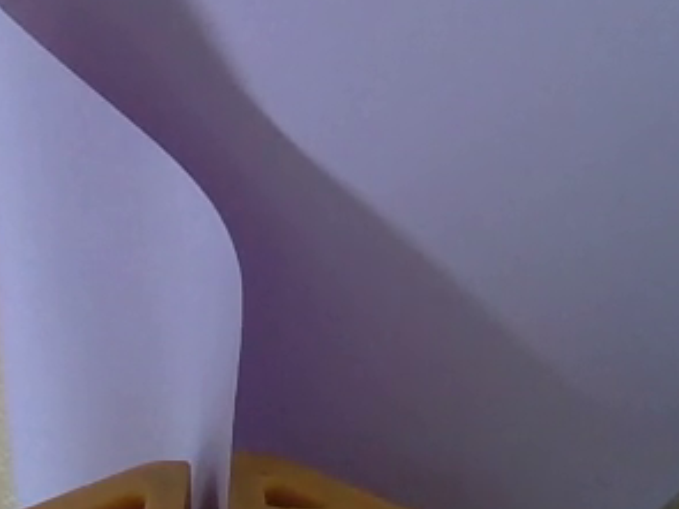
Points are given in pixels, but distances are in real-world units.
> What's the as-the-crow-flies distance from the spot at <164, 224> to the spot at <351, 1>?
roughly 3 centimetres
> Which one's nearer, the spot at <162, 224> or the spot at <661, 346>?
the spot at <661, 346>
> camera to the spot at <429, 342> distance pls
roughly 9 centimetres
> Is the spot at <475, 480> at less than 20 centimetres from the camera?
yes
